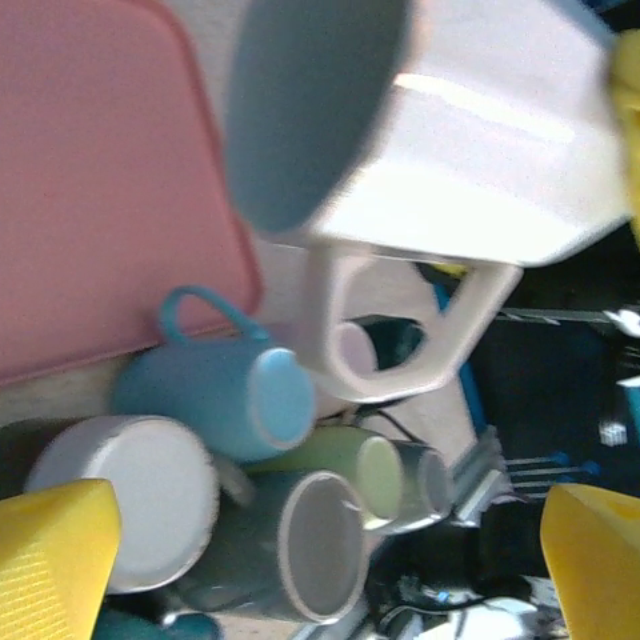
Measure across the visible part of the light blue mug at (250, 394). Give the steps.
True size ≈ 10.7 cm
Endpoints: (156, 348), (311, 425)
Size in pixels = √((311 - 156)² + (425 - 348)²) = 173 px
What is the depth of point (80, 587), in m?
0.081
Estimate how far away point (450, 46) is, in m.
0.093
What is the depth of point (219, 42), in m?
0.485
